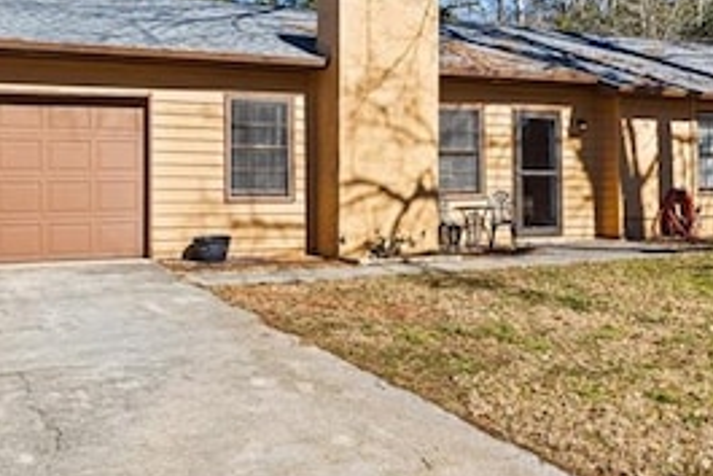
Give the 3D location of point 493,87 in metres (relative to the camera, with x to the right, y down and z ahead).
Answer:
(1.89, -2.09, 10.86)

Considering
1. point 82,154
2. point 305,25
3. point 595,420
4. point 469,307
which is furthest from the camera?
point 305,25

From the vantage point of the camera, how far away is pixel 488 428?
378cm

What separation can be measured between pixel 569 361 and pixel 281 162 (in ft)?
18.6

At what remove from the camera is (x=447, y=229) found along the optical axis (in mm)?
10307

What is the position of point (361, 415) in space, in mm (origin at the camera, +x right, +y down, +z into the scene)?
(28, 846, 3949)

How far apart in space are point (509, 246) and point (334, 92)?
3230 millimetres

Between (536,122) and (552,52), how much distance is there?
1.53 m

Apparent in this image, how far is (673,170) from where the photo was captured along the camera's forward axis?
12210mm

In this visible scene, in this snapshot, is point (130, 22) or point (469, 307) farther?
point (130, 22)

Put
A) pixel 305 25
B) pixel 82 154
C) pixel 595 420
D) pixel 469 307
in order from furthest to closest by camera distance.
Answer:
pixel 305 25 → pixel 82 154 → pixel 469 307 → pixel 595 420

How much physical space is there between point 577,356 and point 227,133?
18.7 ft

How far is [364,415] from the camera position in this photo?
3.95 meters

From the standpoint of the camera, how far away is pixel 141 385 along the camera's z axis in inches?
174

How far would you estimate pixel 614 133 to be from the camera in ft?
38.0

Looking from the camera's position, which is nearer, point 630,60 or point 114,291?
point 114,291

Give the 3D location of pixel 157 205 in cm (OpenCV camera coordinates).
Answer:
(-230, -39, 928)

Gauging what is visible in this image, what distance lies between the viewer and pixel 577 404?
410cm

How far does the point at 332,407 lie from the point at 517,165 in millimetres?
7682

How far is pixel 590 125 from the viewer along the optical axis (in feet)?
38.2

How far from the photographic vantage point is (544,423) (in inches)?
151

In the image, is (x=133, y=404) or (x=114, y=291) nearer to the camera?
(x=133, y=404)

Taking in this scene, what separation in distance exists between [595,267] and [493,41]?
491cm
